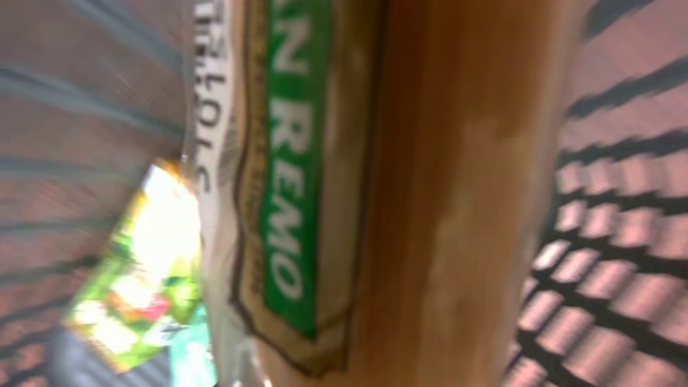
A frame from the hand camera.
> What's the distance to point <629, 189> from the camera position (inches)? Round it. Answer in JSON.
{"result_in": 7}
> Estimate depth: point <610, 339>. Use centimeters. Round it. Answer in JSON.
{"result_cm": 15}
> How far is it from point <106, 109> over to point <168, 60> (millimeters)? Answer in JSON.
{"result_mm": 35}
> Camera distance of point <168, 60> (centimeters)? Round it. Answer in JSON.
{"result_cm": 16}
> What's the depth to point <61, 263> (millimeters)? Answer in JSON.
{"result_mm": 206}
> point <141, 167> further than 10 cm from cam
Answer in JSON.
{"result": true}
